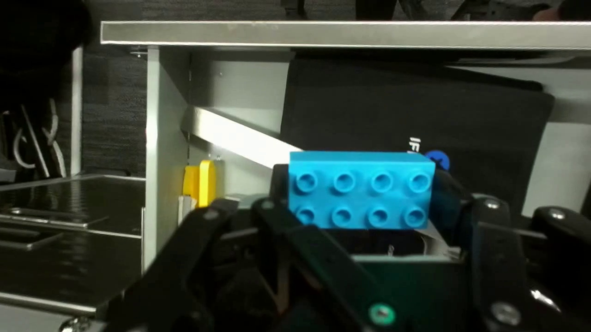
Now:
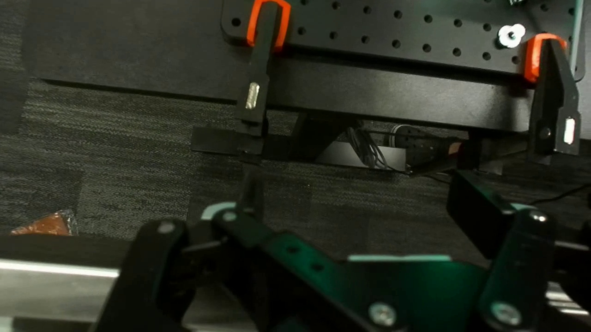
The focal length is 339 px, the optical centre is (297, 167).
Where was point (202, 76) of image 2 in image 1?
out of view
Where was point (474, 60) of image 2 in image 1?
out of view
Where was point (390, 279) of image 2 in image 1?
on the gripper
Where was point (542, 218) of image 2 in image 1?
on the gripper
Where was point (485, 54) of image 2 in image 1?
out of view
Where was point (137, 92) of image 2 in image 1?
out of view
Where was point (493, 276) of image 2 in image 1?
on the gripper
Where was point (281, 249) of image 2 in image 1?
on the gripper
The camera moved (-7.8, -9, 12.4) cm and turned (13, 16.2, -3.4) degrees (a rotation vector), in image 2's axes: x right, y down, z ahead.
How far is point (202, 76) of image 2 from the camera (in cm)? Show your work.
Same point in image 1: out of view, so can't triangulate
Estimated depth ≈ 27.8 cm
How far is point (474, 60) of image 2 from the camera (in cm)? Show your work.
Same point in image 1: out of view, so can't triangulate
Estimated depth ≈ 28.0 cm
